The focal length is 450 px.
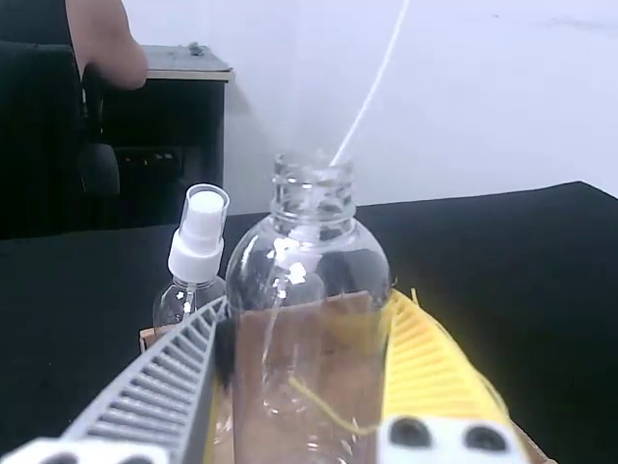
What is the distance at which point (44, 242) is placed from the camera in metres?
0.423

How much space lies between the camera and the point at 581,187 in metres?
0.745

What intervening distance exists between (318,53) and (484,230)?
4.464ft

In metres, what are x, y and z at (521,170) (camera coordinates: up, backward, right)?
(0.121, -0.884, 0.413)

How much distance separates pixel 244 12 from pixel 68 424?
191.3 cm

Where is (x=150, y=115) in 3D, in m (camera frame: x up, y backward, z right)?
(0.458, -1.736, -0.622)

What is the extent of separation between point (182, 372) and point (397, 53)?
128.2cm

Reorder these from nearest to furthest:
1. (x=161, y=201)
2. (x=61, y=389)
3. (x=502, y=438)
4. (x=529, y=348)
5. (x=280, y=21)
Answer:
(x=502, y=438) → (x=61, y=389) → (x=529, y=348) → (x=161, y=201) → (x=280, y=21)

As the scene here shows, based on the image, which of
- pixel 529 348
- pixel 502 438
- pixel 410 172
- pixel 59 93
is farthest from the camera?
pixel 410 172

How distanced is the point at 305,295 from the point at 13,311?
32.6 centimetres

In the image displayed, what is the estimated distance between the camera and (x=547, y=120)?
818 millimetres

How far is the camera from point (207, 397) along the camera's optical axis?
0.318ft

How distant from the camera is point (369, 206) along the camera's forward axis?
58.8 cm

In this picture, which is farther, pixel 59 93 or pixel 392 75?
pixel 392 75

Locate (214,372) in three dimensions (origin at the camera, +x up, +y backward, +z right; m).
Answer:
(-0.033, -0.105, -0.022)

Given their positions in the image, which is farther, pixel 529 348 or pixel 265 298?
pixel 529 348

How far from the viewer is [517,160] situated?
0.892m

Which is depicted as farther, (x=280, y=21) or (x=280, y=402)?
(x=280, y=21)

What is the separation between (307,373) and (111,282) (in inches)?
12.67

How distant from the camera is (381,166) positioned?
54.44 inches

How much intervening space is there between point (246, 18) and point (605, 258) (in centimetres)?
174.6

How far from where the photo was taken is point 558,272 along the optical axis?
47.8 cm

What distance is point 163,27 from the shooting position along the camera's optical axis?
6.270ft
